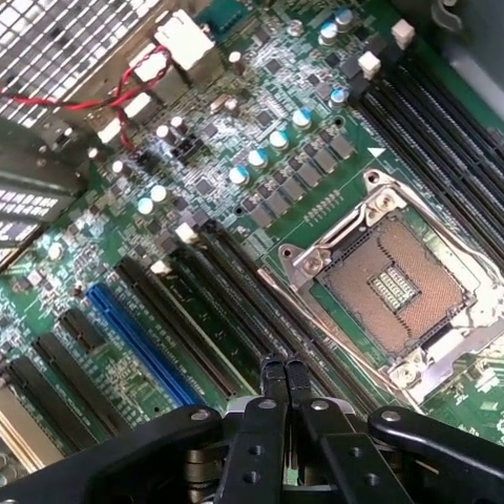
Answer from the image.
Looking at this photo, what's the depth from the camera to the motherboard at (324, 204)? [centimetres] Looks like 20.5 cm.
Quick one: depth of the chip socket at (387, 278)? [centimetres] Depth: 20.3 cm.
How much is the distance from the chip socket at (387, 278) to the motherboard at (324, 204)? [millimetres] Roughly 48 mm in a straight line.
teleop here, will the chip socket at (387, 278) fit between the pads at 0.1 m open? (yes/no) Yes
